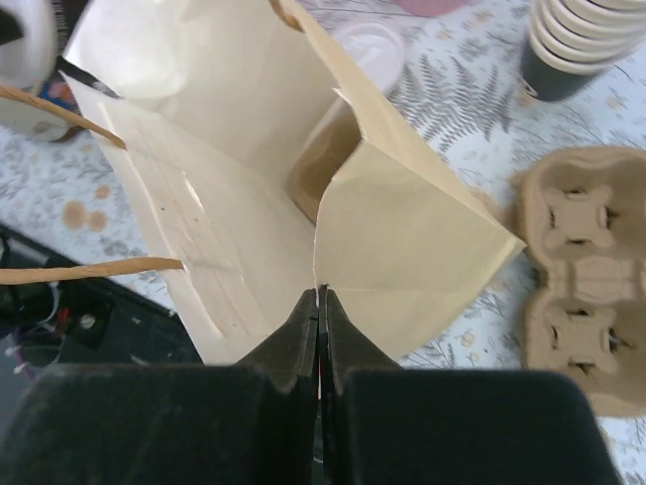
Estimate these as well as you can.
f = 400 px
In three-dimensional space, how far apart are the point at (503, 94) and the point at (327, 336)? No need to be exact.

15 in.

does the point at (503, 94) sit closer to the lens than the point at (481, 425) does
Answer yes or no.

No.

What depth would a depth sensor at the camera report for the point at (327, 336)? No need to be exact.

4 in.

